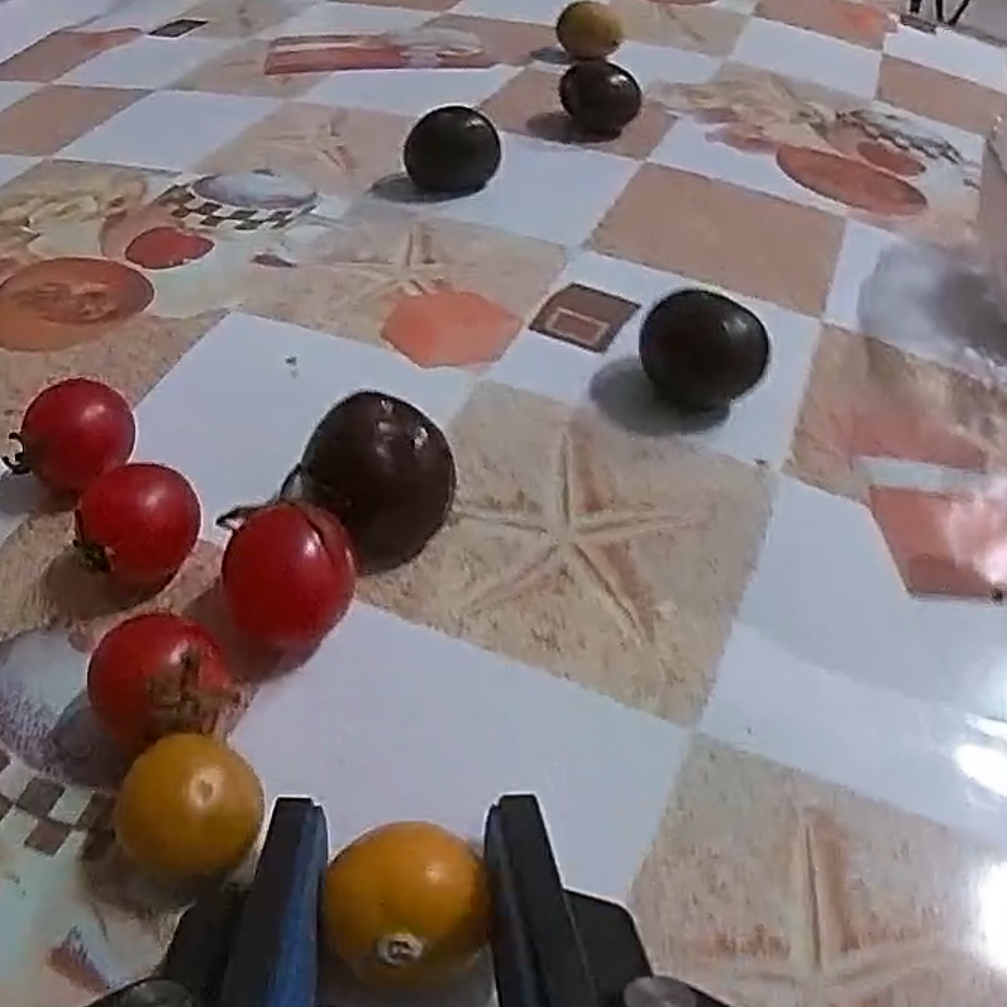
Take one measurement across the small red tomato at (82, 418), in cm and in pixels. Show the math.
Real span ≈ 2.2 cm
Endpoints: (50, 485), (101, 382)
Span in pixels = √((101 - 50)² + (485 - 382)²) = 115 px
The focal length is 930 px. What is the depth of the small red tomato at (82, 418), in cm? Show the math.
Depth = focal length × real span / span in pixels = 930 × 2.2 / 115 = 17.8 cm
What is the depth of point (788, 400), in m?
0.184
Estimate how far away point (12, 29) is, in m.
1.655
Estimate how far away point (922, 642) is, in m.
0.144
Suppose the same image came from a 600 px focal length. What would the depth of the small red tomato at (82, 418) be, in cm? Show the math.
Depth = focal length × real span / span in pixels = 600 × 2.2 / 115 = 11.5 cm
